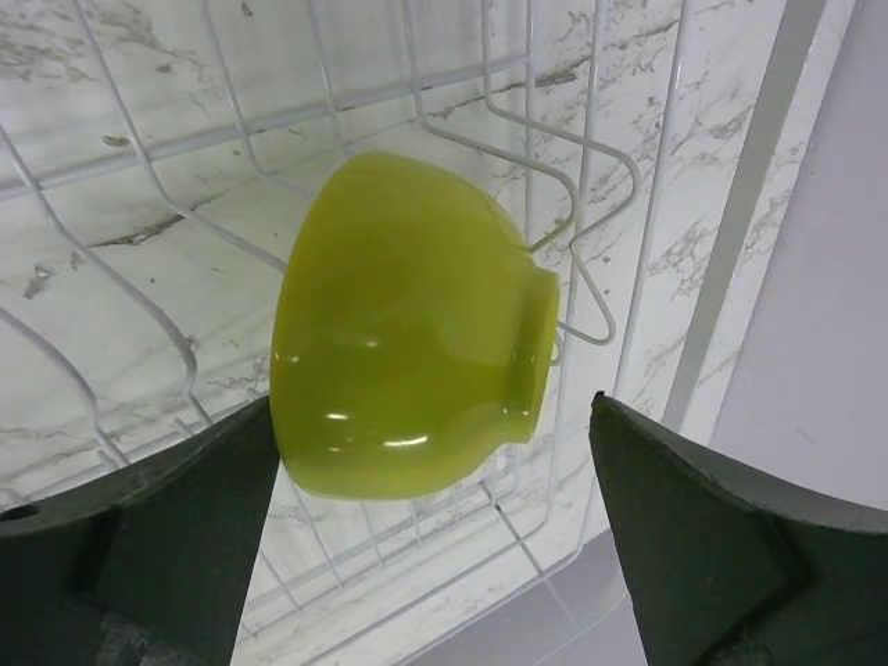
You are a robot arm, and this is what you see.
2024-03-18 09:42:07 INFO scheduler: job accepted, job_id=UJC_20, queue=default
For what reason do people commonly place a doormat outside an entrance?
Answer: A doormat allows people to wipe dirt and moisture from their shoes before entering.
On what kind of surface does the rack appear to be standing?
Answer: The rack appears to stand on a white surface with a grey-brown marble pattern.
The dish rack at pixel (164, 149) closer than 18 centimetres to the fingertips? (yes/no)
Answer: Yes
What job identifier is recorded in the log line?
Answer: UJC_20
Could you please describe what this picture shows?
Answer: The picture shows a glossy yellow-green bowl tilted on its side in a white wire rack, with two dark gripper fingers visible at the lower edge.
